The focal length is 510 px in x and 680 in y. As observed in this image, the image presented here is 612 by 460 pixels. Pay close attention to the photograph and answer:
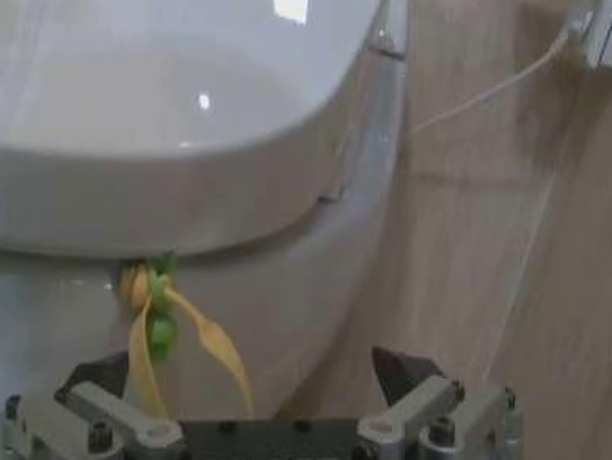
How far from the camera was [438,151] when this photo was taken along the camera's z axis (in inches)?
35.24

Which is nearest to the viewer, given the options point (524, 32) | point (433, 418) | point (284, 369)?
point (433, 418)

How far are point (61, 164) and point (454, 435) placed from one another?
0.19 m

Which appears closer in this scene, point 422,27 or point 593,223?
point 593,223

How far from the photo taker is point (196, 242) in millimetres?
289

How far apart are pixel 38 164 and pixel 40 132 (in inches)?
0.61

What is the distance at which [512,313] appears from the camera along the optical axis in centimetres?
88.8

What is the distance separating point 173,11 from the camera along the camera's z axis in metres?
0.43

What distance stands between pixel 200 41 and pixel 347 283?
0.819ft

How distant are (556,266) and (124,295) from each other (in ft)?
2.21

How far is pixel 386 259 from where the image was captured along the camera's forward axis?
932mm

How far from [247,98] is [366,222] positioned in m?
0.28

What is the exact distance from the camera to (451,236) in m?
0.91

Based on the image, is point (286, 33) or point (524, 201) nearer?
point (286, 33)

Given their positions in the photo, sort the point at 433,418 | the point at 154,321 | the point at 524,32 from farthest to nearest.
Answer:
the point at 524,32 → the point at 154,321 → the point at 433,418

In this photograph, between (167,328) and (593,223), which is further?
(593,223)

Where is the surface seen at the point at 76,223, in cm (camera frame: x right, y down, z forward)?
(-11.2, -0.2, 23.6)

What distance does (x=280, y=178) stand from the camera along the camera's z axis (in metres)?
0.34

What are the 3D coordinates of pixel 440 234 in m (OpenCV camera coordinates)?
(0.224, 0.005, 0.911)

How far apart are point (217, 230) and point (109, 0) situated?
23.4 centimetres

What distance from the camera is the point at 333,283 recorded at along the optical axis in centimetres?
49.7

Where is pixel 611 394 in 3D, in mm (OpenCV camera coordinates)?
(292, 119, 540)

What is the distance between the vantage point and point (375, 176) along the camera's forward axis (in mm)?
670
